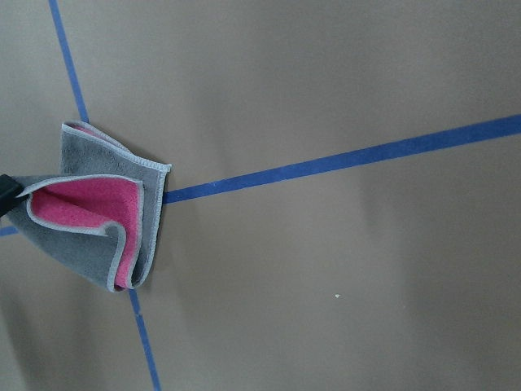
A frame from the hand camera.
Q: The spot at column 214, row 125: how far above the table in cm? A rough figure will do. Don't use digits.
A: zero centimetres
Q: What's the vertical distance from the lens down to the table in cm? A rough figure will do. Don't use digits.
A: twenty-five centimetres
